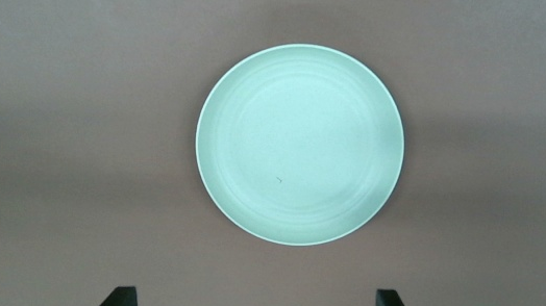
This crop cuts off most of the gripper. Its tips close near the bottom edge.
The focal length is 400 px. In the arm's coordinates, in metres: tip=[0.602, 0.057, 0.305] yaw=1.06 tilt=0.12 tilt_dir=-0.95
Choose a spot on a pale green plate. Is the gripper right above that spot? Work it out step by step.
Pale green plate: pixel (299, 129)
Where the gripper would land: (288, 144)
Gap right in the image ≈ 0.012 m
Gap up in the image ≈ 0.017 m
Image right, in the arm's axes = (cos(yaw), sin(yaw)) = (cos(1.06), sin(1.06)) = (0.489, 0.872)
Image up, in the arm's axes = (-sin(yaw), cos(yaw)) = (-0.872, 0.489)
Move = gap right * image right + gap up * image up = 0.012 * (0.489, 0.872) + 0.017 * (-0.872, 0.489) = (-0.009, 0.019) m
Goal = tip + move = (0.602, 0.057) + (-0.009, 0.019) = (0.593, 0.076) m
Length of the move = sqrt((-0.009)^2 + 0.019^2) = 0.021 m
Lined up (within 0.02 m)? 0.021 >= 0.02, so no
